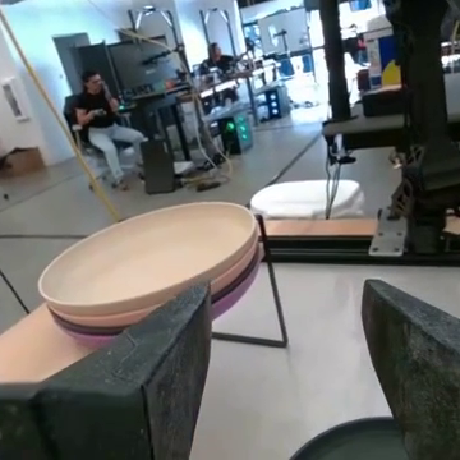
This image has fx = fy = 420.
Relative to the jaws, the side-to-side position of the beige plate at column 178, row 244 is 8 cm left.
The remaining forward travel before the fingers are even with the beige plate at column 178, row 244 is 28 cm.
